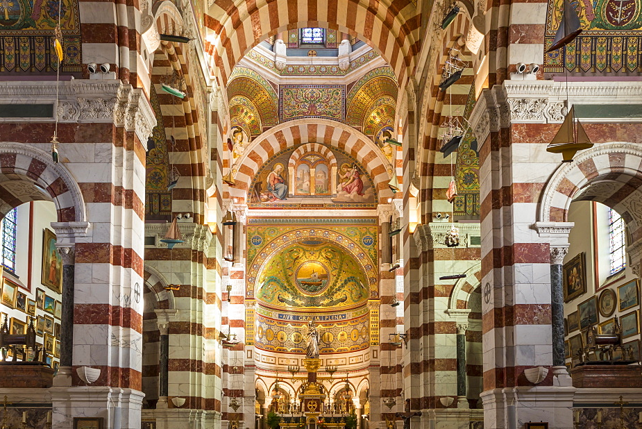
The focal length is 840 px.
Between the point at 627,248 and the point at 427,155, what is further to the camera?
the point at 427,155

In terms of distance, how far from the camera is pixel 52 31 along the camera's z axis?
12637 millimetres

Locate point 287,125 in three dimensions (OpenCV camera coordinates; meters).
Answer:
(-1.20, -3.22, 30.29)

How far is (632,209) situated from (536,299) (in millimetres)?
2676

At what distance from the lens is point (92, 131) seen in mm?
12275

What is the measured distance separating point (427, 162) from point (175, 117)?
5691 mm

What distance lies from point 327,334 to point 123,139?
896 inches

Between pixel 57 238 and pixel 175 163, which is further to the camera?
pixel 175 163

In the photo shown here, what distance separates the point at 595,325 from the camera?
19.1 m

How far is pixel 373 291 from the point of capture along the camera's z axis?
101 ft

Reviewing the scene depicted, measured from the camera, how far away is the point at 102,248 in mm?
11929

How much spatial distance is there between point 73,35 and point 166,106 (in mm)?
5678

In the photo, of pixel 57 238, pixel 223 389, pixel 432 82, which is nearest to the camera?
pixel 57 238

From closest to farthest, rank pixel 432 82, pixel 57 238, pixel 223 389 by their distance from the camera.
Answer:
1. pixel 57 238
2. pixel 432 82
3. pixel 223 389

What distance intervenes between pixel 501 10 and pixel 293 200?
2019 centimetres

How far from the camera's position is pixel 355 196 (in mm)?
31867

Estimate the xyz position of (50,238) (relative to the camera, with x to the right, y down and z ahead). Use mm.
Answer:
(-7011, 620, 21632)

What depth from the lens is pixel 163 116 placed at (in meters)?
18.4

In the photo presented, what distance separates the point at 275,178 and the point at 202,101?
1298cm

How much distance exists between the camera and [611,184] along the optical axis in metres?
13.0

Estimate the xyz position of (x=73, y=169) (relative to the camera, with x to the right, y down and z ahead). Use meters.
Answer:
(-3.61, -0.66, 12.17)

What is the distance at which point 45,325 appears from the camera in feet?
68.2

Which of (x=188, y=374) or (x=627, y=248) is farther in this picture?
(x=188, y=374)
